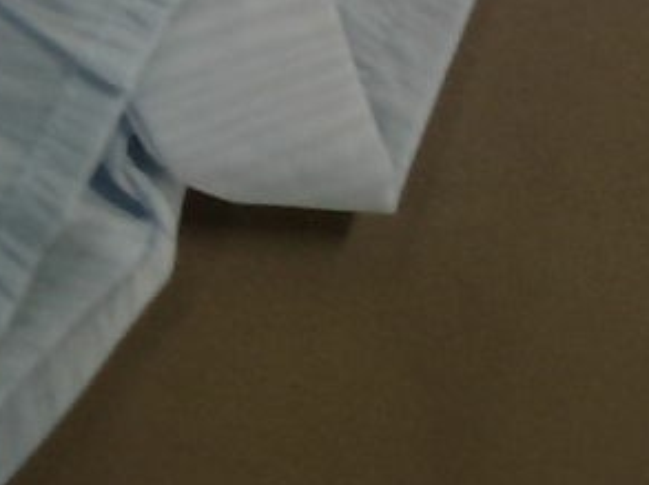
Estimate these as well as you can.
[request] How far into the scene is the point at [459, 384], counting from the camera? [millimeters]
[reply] Somewhere near 198 millimeters.
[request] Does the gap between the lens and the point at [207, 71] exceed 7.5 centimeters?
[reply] Yes.
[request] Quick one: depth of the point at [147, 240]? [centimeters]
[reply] Looks like 16.8 centimeters.
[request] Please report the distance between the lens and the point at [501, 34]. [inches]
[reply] It's roughly 8.0 inches from the lens.
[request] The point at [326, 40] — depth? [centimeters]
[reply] 18.2 centimeters from the camera.
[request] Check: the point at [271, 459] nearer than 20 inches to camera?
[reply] Yes.
